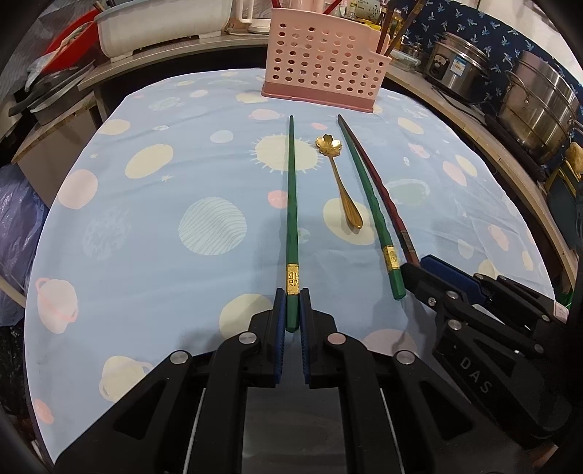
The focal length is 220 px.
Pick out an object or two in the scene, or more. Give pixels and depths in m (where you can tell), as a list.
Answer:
- gold flower spoon (340, 182): 0.192 m
- green chopstick (291, 204): 0.164 m
- white tub (164, 26)

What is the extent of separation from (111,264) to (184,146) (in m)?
0.134

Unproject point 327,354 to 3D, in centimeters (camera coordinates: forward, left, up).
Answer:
(7.0, -1.2, -4.1)

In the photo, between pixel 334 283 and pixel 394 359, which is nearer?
pixel 394 359

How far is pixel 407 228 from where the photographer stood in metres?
0.172

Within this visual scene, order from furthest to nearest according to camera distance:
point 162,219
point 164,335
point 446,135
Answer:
point 446,135 > point 162,219 > point 164,335

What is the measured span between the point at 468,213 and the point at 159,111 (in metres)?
0.423

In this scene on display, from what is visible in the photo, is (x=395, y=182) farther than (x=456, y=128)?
No

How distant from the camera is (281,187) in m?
0.176

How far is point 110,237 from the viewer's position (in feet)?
0.416

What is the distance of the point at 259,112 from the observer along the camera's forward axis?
249mm

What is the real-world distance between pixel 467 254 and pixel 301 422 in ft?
0.656

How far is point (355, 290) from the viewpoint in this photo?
0.135m

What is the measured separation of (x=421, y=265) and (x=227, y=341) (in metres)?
0.145

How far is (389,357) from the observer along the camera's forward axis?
2.63 inches

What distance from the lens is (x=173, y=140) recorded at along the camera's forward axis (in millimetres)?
197

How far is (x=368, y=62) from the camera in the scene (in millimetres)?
240

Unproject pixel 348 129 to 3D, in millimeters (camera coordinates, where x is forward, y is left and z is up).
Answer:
(247, -69, 131)
